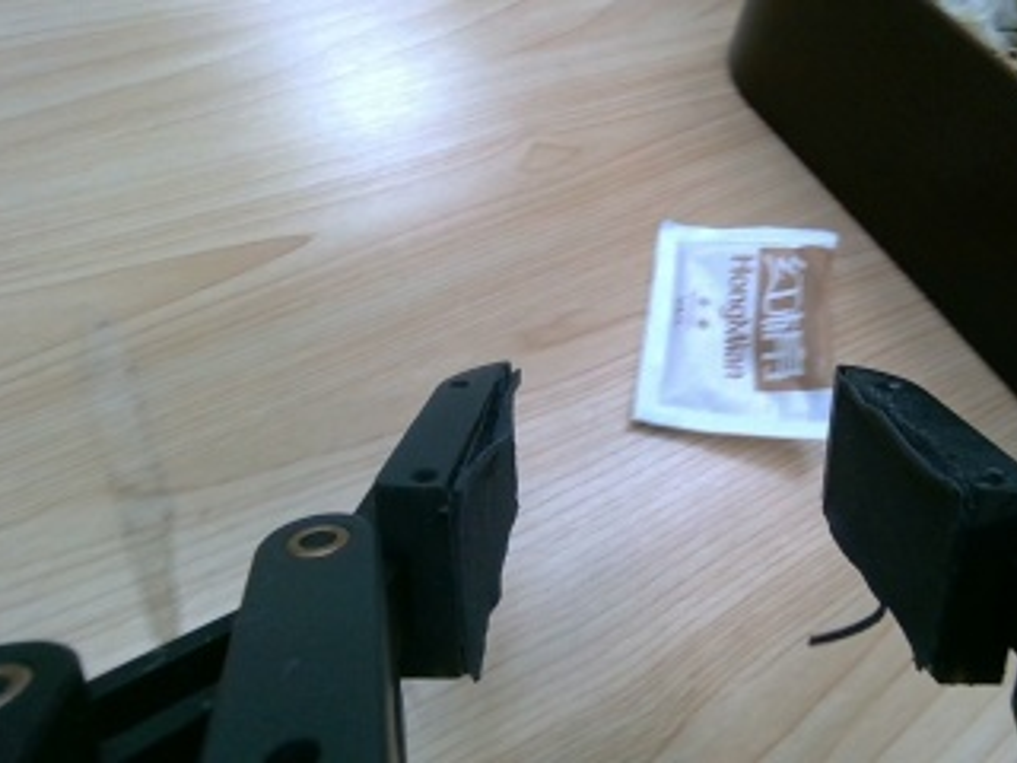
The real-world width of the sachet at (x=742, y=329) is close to 0.047 meters.
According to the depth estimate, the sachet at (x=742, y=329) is 0.179 meters from the camera.
